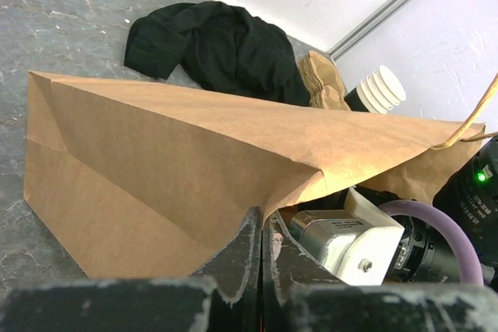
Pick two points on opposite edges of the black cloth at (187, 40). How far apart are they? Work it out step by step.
Actual size ≈ 28.3 cm
Edge pixels: (129, 31), (294, 59)
Size in the image = √((294 − 129)² + (59 − 31)²) = 167 px
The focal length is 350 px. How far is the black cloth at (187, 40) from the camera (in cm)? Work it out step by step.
Depth = focal length × actual size ÷ size in the image = 350 × 28.3 ÷ 167 = 59.3 cm
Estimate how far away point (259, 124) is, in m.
0.172
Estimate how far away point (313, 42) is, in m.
0.999
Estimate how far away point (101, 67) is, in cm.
45.3
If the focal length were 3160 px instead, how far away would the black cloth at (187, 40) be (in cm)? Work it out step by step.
Depth = focal length × actual size ÷ size in the image = 3160 × 28.3 ÷ 167 = 535.5 cm
